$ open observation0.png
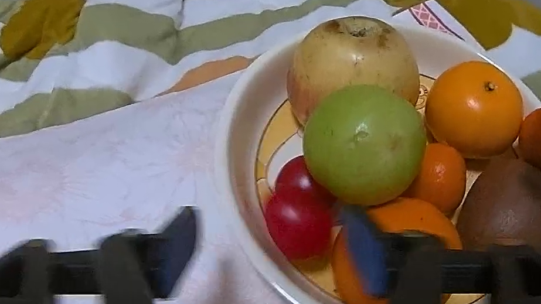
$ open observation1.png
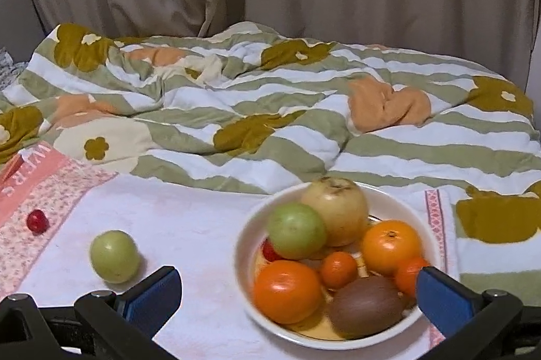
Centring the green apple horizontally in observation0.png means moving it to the left.
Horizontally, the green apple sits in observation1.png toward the left.
